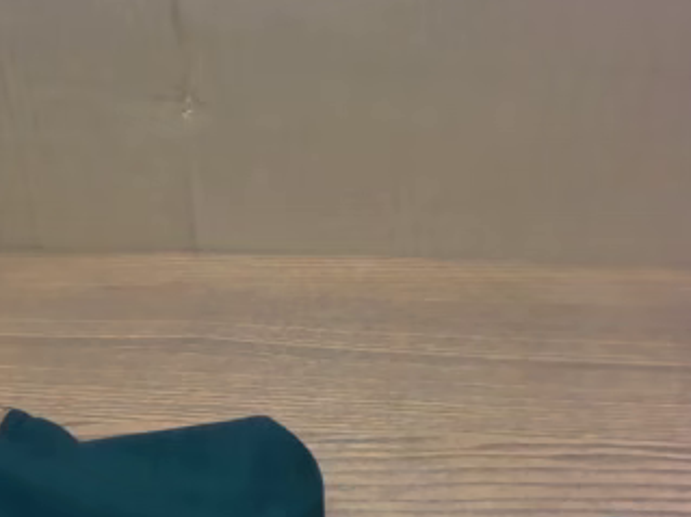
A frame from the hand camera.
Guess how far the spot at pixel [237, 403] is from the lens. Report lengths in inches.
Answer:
Its depth is about 16.7 inches.
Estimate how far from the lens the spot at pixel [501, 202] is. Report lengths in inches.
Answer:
Maybe 24.4 inches.
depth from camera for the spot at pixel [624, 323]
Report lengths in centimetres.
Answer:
54.0 centimetres from the camera.
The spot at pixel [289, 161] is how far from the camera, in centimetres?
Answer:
Close to 59.6 centimetres.
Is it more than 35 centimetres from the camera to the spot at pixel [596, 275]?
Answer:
Yes.
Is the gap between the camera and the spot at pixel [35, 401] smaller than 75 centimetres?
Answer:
Yes.
